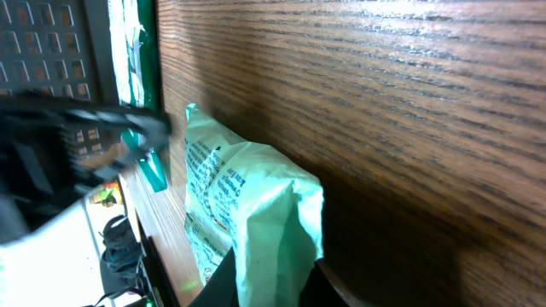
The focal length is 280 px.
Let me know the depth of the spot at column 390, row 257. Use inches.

About 2.9 in

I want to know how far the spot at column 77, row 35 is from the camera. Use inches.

About 15.4 in

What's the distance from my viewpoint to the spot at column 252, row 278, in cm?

About 7.4 cm

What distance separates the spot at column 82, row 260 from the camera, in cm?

About 232.9 cm

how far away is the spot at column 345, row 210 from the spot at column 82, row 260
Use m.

About 2.912 m

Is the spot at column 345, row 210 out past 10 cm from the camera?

No

